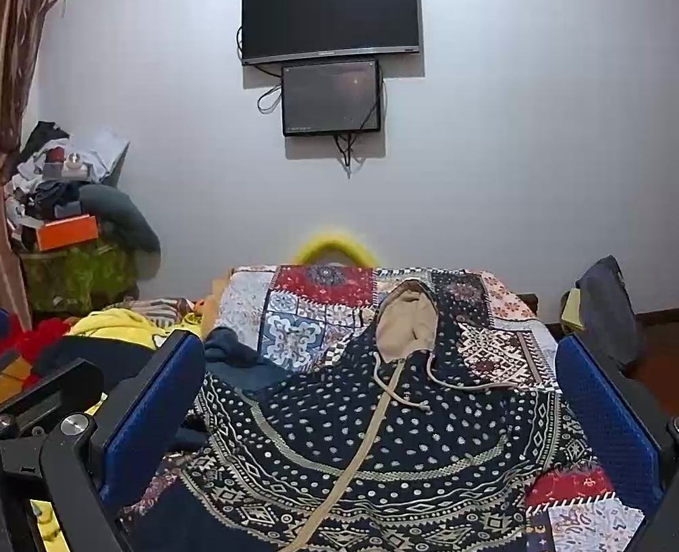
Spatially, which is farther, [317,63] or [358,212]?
[358,212]

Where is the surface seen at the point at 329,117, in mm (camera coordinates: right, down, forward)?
(-43, -592, 1484)

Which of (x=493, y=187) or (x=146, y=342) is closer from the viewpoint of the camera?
(x=146, y=342)

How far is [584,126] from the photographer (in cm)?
141.3

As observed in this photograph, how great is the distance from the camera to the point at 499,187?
1550mm

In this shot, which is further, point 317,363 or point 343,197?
point 343,197

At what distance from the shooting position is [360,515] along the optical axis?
36.9 cm

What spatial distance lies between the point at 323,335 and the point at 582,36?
1.56 m

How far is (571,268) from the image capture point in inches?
63.48

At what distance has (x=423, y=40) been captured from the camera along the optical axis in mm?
1402

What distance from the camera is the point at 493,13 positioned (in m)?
1.32

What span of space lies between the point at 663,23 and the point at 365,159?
5.125 feet

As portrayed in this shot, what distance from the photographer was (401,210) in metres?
1.64

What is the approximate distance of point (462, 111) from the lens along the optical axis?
147.3cm

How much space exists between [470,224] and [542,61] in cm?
74.8

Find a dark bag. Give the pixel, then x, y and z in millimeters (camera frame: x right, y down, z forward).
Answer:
(606, 307), at (1057, 159, 1416)

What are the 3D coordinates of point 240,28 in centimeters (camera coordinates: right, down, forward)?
(-43.7, -100.9, 147.6)

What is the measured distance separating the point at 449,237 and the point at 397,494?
135.1 cm
